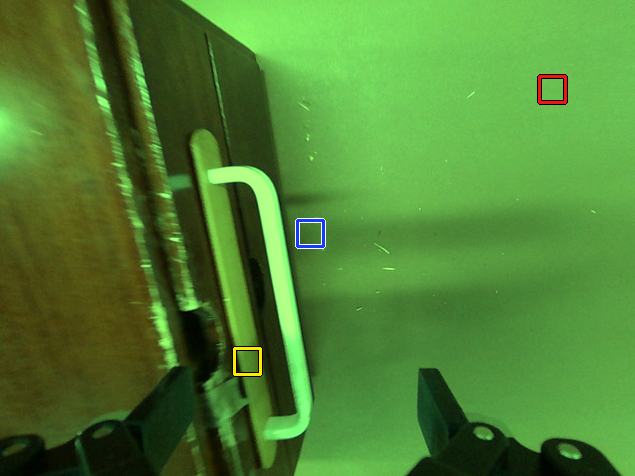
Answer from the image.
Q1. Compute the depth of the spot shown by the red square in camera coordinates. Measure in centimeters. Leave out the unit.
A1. 30.2

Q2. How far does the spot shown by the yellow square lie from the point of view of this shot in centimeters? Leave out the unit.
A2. 20.3

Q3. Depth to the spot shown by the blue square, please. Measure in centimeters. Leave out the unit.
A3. 36.1

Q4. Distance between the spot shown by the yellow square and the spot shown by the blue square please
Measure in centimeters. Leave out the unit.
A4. 17.5

